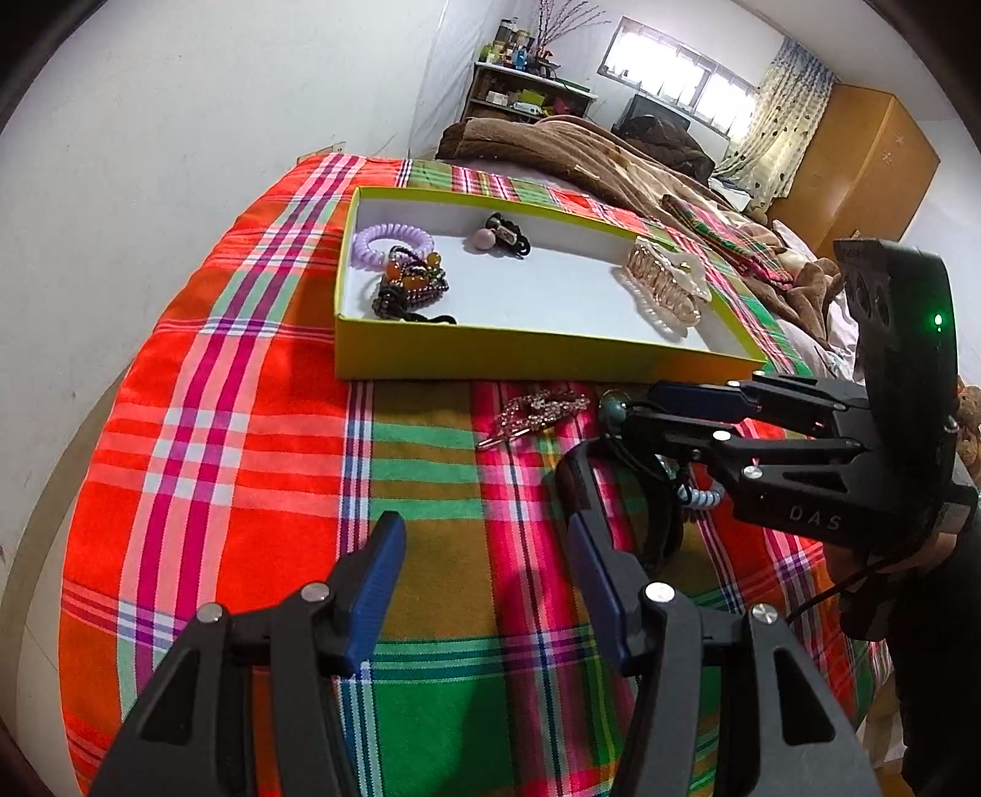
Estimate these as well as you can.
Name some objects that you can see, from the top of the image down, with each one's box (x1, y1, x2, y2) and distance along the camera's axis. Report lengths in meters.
- brown blanket: [437, 116, 842, 347], 0.499 m
- yellow-green box: [335, 187, 765, 383], 0.222 m
- black beaded hair tie: [485, 213, 532, 259], 0.234 m
- purple coil hair tie: [352, 223, 435, 270], 0.222 m
- black beaded hair tie: [372, 246, 456, 324], 0.189 m

